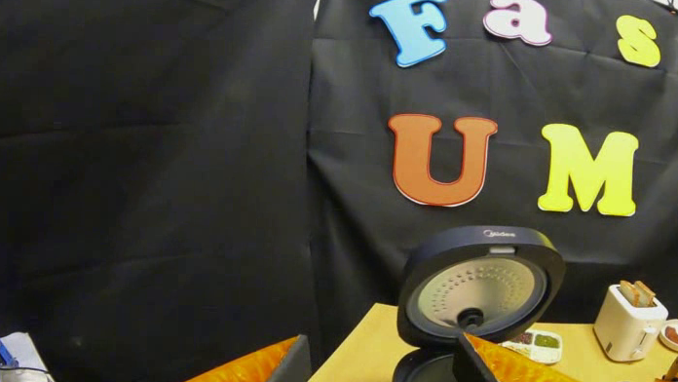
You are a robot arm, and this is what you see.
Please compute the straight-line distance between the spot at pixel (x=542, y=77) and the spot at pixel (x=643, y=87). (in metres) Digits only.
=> 0.388
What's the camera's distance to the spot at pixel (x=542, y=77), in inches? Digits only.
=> 29.3
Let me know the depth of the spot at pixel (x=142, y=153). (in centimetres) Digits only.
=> 54.4
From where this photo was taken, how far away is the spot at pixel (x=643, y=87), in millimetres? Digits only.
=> 581
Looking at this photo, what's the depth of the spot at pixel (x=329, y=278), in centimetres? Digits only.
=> 99.6
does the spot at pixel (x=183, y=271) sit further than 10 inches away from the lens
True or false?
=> true
